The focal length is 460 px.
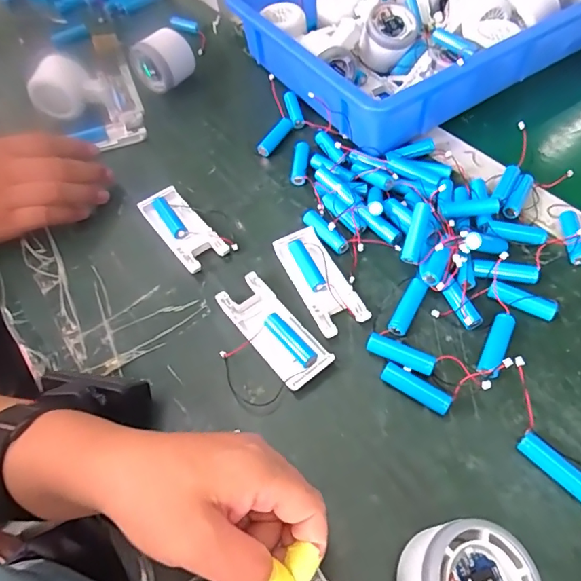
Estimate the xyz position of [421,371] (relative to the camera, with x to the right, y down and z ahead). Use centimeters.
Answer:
(9.6, 5.9, 33.7)

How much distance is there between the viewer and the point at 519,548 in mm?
237

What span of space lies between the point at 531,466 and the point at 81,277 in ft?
1.266

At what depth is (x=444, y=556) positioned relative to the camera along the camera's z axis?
9.14 inches

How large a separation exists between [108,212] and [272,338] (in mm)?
223

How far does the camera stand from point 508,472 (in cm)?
30.3

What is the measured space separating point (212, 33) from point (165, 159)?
231 millimetres

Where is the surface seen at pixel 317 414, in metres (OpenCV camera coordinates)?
(0.020, 0.088, 0.335)

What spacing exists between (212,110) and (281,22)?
12.6 centimetres

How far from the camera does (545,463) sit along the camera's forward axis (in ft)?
0.961

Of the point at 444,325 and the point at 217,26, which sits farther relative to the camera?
the point at 217,26

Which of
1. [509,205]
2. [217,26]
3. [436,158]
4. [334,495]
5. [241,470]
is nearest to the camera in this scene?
[241,470]

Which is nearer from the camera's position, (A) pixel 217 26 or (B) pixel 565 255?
(B) pixel 565 255

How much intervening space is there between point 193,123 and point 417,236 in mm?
305

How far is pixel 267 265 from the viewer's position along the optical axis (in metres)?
0.409

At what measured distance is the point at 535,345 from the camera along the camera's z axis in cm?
34.3

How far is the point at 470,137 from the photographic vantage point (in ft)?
1.610

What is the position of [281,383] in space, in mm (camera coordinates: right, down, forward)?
(-6, 68, 345)

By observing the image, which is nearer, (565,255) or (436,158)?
(565,255)

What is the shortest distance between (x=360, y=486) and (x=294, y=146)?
0.326 m

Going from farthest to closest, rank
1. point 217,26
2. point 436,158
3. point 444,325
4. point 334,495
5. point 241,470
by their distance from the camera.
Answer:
point 217,26 > point 436,158 > point 444,325 > point 334,495 > point 241,470

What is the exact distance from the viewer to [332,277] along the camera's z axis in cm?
38.7

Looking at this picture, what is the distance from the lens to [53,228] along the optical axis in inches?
17.29
